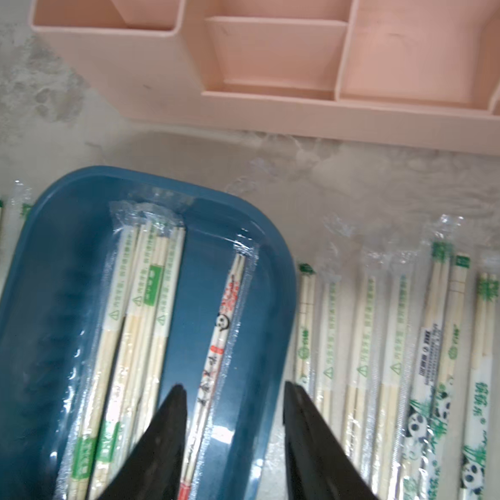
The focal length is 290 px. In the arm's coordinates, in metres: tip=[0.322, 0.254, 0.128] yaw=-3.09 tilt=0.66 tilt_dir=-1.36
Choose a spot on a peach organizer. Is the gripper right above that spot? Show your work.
Peach organizer: at (302, 80)
Spot straight below the gripper: (256, 354)
Offset right in the image ≈ 0.033 m
Offset up in the image ≈ 0.168 m
Image right, in the arm's axes = (cos(yaw), sin(yaw)) = (cos(-3.09), sin(-3.09)) = (-0.999, -0.052)
Image up, in the arm's axes = (-sin(yaw), cos(yaw)) = (0.052, -0.999)
Move = offset right × image right + offset up × image up = 0.033 × (-0.999, -0.052) + 0.168 × (0.052, -0.999) = (-0.024, -0.170) m
Goal = tip + move = (0.322, 0.254) + (-0.024, -0.170) = (0.298, 0.084) m
Distance to move = √((-0.024)² + (-0.170)²) = 0.172 m
Lined up (within 0.02 m)? 0.172 ≥ 0.02, so no
